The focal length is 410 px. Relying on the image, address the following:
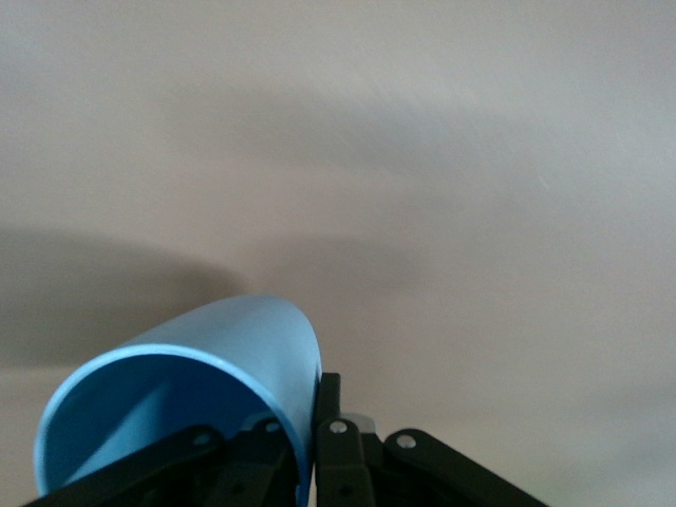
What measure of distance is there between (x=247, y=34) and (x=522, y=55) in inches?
6.42

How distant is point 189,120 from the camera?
0.652 feet

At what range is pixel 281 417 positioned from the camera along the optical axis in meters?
0.106

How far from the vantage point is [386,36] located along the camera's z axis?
8.46 inches

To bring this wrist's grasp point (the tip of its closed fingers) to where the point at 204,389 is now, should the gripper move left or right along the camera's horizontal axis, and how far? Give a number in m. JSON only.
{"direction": "left", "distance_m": 0.052}

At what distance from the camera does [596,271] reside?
1.119 ft

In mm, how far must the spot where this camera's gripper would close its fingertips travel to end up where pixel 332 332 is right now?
109

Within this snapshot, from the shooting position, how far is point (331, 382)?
0.152 m

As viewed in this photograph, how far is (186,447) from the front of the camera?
0.109m

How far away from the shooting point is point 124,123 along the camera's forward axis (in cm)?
19.0

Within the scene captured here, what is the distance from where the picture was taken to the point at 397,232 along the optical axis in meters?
0.261

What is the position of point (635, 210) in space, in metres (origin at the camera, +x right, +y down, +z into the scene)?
(0.239, -0.039, 0.330)

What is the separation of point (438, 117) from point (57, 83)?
19.3cm

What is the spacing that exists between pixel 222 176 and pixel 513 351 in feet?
0.891

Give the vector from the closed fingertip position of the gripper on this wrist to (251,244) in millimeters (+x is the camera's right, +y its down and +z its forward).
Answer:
(-40, -70, 68)

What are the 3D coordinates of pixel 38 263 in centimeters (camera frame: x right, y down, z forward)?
(-14.9, 0.3, 20.0)

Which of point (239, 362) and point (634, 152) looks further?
point (634, 152)

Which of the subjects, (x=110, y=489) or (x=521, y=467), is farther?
(x=521, y=467)

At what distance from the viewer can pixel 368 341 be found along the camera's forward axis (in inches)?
11.24

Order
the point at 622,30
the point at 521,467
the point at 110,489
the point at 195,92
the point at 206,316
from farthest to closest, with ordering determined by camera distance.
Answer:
the point at 521,467, the point at 622,30, the point at 195,92, the point at 206,316, the point at 110,489

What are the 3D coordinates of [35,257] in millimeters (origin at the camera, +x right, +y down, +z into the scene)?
(-150, 0, 198)

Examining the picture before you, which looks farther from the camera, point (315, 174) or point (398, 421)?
point (398, 421)

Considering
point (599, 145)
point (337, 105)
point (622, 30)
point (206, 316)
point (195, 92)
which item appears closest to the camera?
point (206, 316)

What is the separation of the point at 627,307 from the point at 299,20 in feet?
1.220

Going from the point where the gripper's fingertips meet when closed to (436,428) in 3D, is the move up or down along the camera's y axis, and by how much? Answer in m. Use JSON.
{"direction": "down", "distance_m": 0.082}

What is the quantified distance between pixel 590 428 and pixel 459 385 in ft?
0.684
